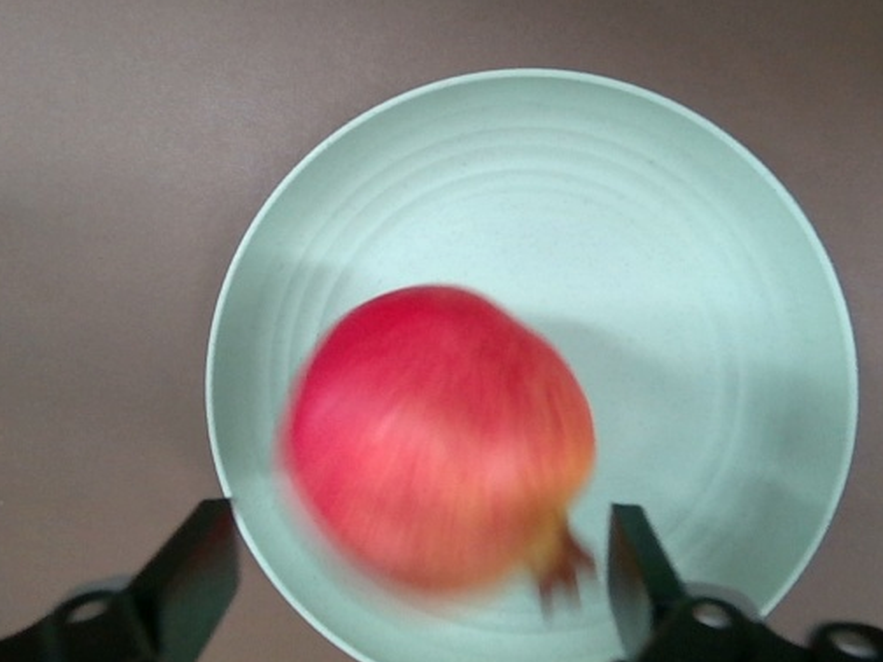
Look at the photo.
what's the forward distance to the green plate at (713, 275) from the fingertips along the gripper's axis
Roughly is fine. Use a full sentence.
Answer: The forward offset of the green plate at (713, 275) from the gripper's fingertips along the gripper's axis is 4 in.
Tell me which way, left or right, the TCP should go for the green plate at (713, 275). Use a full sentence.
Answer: For alignment with the green plate at (713, 275), the direction of travel is right.
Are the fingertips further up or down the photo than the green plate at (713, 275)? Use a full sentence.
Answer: In the photo, the fingertips appear further down.
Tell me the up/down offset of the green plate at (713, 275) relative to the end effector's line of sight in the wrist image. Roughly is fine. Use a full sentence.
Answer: In the wrist view, the vertical jog that puts the tool tip in line with the green plate at (713, 275) is 2 in up.
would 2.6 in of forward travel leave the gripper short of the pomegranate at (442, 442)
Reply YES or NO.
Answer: NO.
